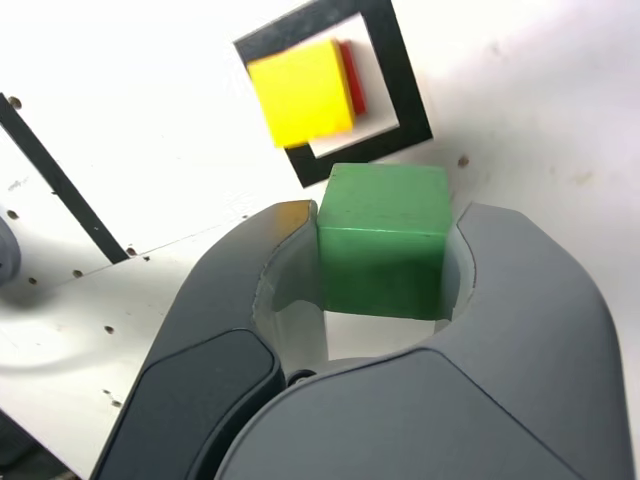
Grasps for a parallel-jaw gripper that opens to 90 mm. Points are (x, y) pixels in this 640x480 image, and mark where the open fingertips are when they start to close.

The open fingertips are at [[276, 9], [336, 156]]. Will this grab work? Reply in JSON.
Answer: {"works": true}

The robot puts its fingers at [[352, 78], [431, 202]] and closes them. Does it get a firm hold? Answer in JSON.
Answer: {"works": false, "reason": "finger_hits_object"}

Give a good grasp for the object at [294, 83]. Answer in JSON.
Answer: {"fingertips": [[255, 105], [369, 71]]}

